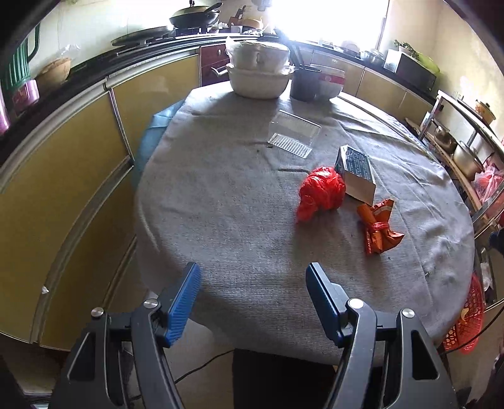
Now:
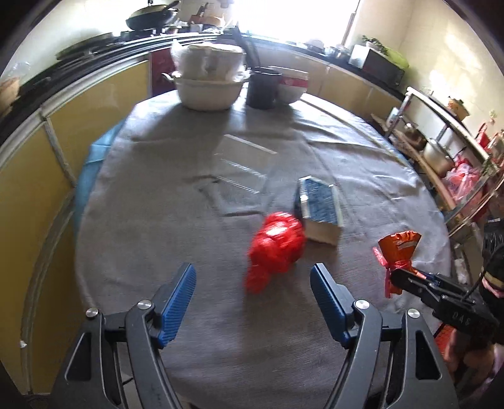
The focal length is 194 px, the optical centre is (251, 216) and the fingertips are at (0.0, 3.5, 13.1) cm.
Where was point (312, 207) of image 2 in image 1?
[350, 164]
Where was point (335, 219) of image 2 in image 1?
[369, 177]
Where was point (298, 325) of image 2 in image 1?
[338, 262]
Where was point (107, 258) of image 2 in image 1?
[169, 193]
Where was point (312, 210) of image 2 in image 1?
[350, 167]
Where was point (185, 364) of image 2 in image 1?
[234, 282]
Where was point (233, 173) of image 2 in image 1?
[283, 142]
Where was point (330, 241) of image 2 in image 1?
[365, 199]
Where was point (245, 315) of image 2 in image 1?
[292, 245]
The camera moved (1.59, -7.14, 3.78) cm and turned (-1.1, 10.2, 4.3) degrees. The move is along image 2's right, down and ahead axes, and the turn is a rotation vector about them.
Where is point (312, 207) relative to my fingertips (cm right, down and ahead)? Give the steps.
Same point in image 1: (350, 164)
Lens distortion: too large to triangulate
Depth: about 20.9 cm
Right of the camera: about 6.8 cm
Down from the camera: about -1.0 cm
Offset = (right, down, depth) - fingertips = (6.8, -1.0, 20.9) - (0.0, 3.5, 13.1) = (6.8, -4.5, 7.8) cm
Is that point where the fingertips would close? no
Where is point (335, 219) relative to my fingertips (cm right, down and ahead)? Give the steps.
Same point in image 1: (369, 177)
Lens distortion: too large to triangulate
Depth: about 21.2 cm
Right of the camera: about 9.8 cm
Down from the camera: about 0.4 cm
Offset = (right, down, depth) - fingertips = (9.8, 0.4, 21.2) - (0.0, 3.5, 13.1) = (9.8, -3.1, 8.1) cm
Is that point where the fingertips would close? no
